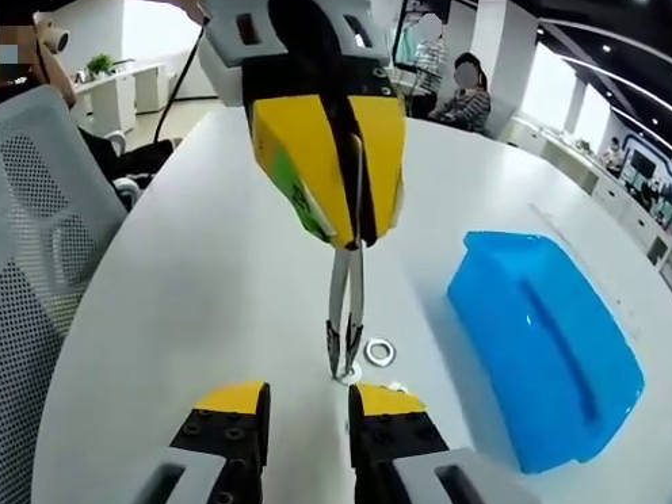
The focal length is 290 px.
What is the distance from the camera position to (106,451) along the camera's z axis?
3.07 inches

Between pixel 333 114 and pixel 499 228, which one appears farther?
pixel 499 228

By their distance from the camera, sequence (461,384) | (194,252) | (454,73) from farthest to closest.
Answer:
1. (454,73)
2. (194,252)
3. (461,384)

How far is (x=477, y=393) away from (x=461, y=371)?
0.018 meters

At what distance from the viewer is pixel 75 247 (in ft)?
0.536

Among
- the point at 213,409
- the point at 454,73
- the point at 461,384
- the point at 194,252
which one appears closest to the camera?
the point at 213,409

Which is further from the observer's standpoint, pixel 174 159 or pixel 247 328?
pixel 174 159

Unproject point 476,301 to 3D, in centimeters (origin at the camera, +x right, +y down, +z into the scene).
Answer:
(9.4, 3.2, 17.4)

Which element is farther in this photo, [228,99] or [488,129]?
[488,129]

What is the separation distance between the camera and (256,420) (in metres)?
0.074

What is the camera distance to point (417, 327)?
0.180 metres

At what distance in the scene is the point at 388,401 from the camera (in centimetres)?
8.7

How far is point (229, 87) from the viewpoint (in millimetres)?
79

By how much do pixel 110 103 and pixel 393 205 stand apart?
3.455m

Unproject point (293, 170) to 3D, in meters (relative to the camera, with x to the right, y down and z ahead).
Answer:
(-0.011, -0.022, 0.074)

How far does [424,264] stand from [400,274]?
0.095 feet

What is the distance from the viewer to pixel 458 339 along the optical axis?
0.580ft

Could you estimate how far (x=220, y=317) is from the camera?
6.26 inches

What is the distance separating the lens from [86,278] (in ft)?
0.568

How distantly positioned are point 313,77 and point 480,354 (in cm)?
18.3

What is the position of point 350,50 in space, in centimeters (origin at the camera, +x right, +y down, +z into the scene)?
(0.7, -7.5, 8.8)

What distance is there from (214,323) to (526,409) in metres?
0.192

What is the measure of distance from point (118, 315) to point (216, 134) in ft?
1.153
